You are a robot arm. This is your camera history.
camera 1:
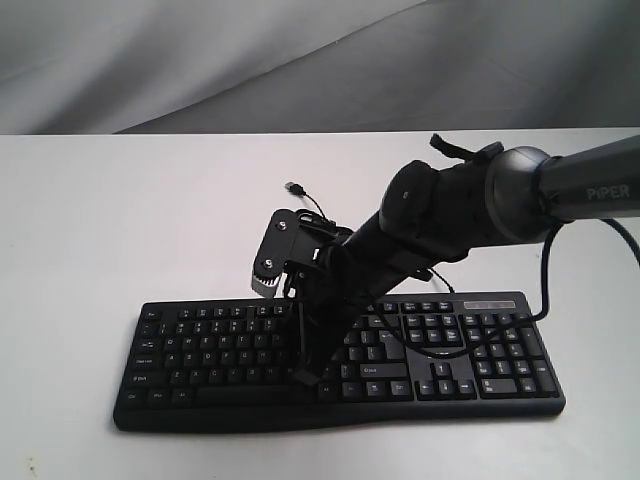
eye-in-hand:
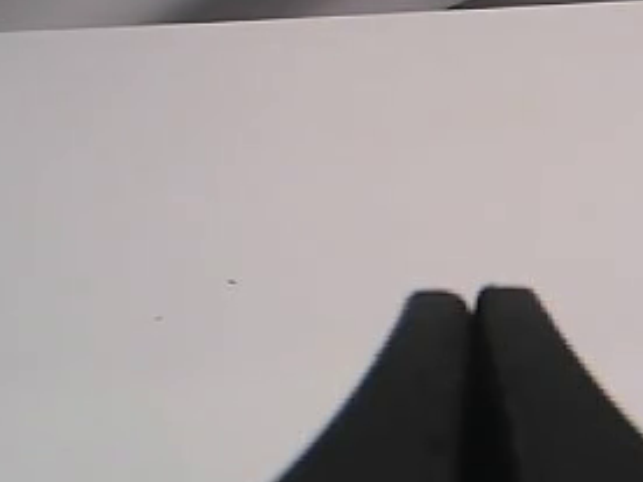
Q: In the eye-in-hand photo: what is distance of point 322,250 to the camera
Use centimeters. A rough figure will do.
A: around 47 cm
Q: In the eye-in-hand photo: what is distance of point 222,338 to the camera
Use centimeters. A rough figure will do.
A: around 44 cm
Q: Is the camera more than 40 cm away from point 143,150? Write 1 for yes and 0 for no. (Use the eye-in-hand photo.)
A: 1
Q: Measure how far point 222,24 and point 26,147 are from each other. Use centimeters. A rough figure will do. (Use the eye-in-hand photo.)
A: around 14 cm
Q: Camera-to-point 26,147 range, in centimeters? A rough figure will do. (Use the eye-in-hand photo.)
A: around 56 cm
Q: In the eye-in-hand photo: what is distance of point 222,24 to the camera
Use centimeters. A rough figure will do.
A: around 64 cm
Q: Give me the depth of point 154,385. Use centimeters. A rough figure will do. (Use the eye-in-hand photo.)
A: around 42 cm
